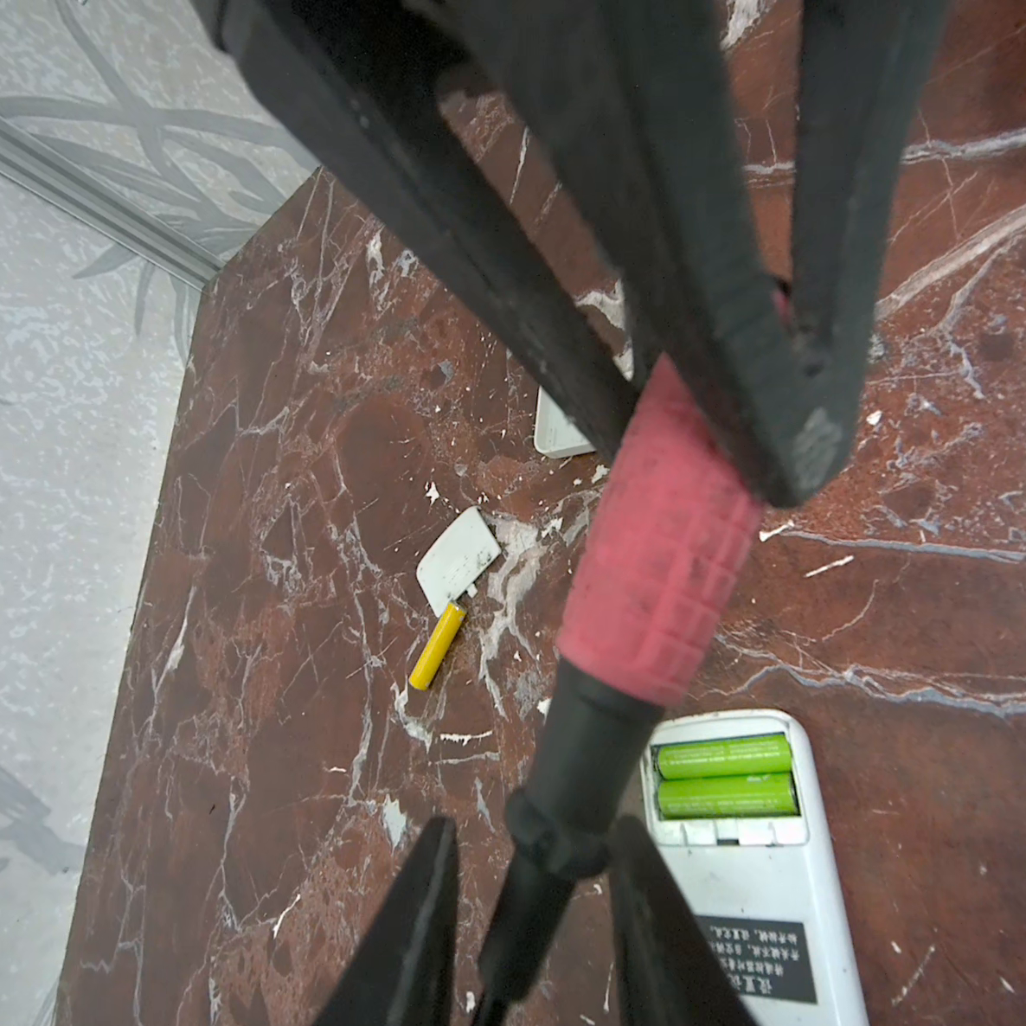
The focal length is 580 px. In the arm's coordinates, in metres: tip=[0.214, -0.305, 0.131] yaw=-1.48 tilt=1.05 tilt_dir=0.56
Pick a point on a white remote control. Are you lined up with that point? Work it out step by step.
White remote control: pixel (757, 907)
Spot straight below the gripper: (761, 824)
Gap right in the picture: about -0.004 m
Gap up in the picture: about -0.020 m
Picture right, in the arm's axes = (cos(yaw), sin(yaw)) = (cos(-1.48), sin(-1.48)) = (0.091, -0.996)
Picture up, in the arm's axes = (-sin(yaw), cos(yaw)) = (0.996, 0.091)
Move = gap right * picture right + gap up * picture up = -0.004 * (0.091, -0.996) + (-0.020) * (0.996, 0.091) = (-0.020, 0.002) m
Target = tip + move = (0.214, -0.305) + (-0.020, 0.002) = (0.194, -0.303) m
Distance to move = sqrt((-0.020)^2 + 0.002^2) = 0.02010 m
Lined up (within 0.02 m)? 0.02010 >= 0.02, so no
